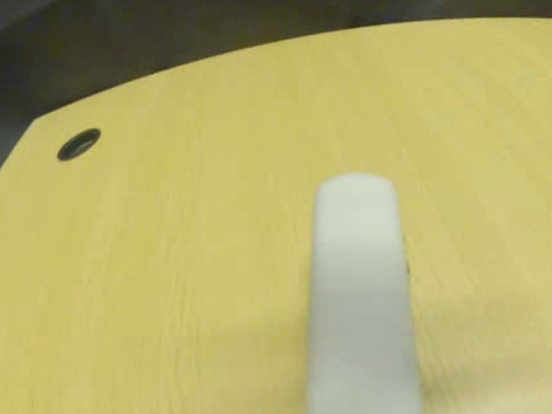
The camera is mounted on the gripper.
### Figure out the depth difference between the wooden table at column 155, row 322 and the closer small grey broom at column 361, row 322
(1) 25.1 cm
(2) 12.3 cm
2

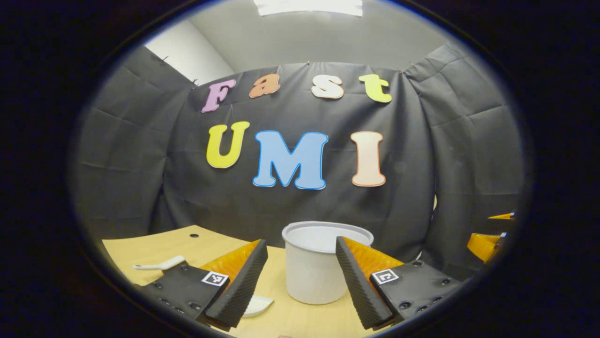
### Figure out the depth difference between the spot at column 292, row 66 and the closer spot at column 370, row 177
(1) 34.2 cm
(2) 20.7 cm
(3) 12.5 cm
2

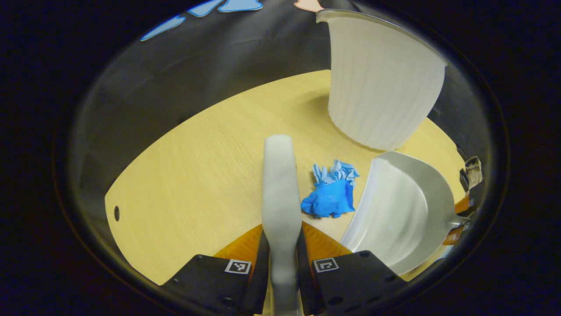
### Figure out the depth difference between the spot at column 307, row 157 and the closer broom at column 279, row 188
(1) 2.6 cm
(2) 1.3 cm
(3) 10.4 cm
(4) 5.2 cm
3

